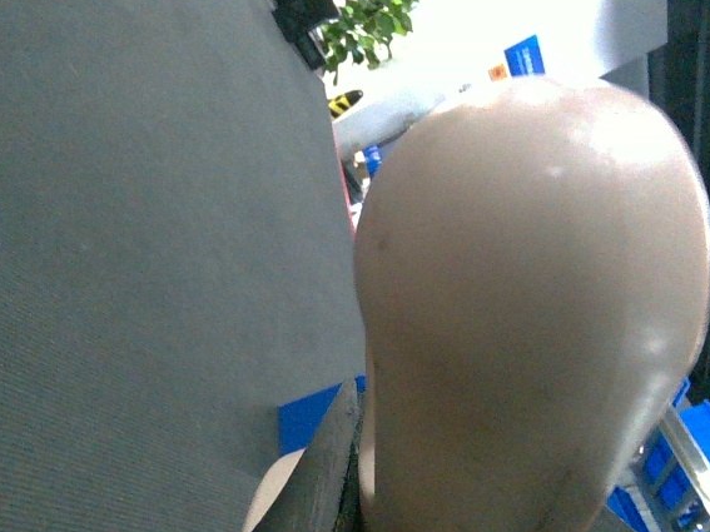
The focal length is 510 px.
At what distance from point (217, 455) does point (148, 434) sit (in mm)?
55

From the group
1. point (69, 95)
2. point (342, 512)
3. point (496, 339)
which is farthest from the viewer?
point (69, 95)

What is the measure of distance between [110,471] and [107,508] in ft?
0.056

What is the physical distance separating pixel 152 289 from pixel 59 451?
12.4 cm

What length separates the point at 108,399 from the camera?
256 millimetres

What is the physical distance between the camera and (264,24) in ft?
3.252

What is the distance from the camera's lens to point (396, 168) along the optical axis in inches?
2.30

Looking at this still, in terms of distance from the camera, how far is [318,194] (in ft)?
2.606

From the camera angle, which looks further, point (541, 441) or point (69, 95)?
point (69, 95)

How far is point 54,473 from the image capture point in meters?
0.215

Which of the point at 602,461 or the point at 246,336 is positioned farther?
the point at 246,336

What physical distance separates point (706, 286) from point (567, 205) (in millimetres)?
24

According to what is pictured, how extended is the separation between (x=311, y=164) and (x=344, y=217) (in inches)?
4.30

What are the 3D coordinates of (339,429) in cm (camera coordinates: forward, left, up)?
(8.5, 0.3, -2.8)

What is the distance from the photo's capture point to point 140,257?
0.331 m

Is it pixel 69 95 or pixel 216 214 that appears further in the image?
pixel 216 214

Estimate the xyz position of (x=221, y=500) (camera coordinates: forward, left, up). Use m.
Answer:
(0.294, 0.079, -0.138)

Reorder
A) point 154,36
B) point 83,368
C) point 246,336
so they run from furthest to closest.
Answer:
point 154,36, point 246,336, point 83,368

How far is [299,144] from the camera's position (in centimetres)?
82.6

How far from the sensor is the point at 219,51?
684 mm

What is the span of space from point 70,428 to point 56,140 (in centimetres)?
17.9

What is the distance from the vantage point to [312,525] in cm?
6.5

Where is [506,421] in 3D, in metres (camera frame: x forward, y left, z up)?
(0.053, -0.016, -0.017)
